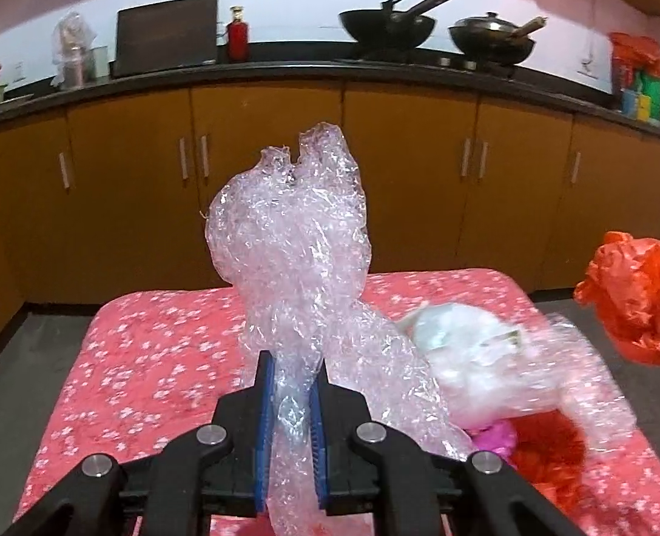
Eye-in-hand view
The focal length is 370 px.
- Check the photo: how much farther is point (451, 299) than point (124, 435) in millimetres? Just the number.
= 189
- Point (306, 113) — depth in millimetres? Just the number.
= 863
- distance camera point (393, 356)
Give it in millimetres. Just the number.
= 127
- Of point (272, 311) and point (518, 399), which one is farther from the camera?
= point (518, 399)
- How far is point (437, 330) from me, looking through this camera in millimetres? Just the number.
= 268
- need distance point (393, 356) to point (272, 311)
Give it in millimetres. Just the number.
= 46
